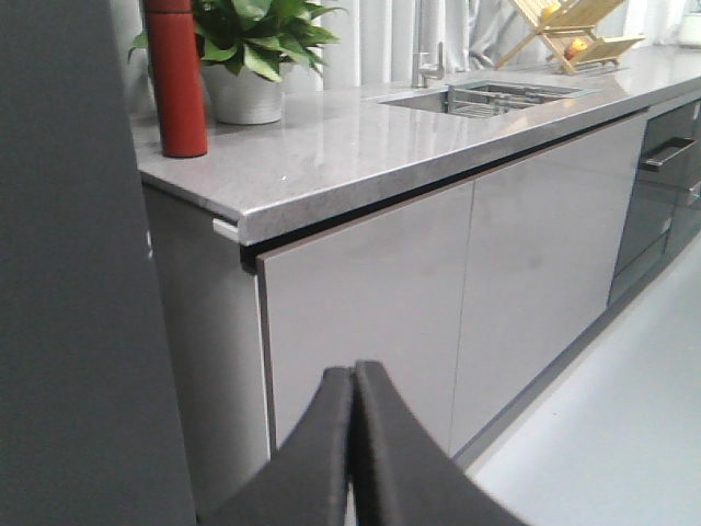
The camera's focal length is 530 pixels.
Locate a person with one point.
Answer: not in view
What's the 3D distance the spot at 23,444 to the spot at 87,484, in inches? Roughly is fine. Spell it out.
Answer: three inches
Find a dark-grey panel and give the pixel.
Answer: 65,274
How far is the red bottle at 176,76 located from the spot at 103,487, in inches? Roughly is fine. Spell it out.
Answer: twenty-two inches
What's the depth to the potted plant, in inches? Roughly is fine. Spell it out.
Answer: thirty-eight inches
How far into the scene is the spot at 464,379, counting from the camera, in inches? Roughly is fine. Spell it out.
Answer: forty-nine inches
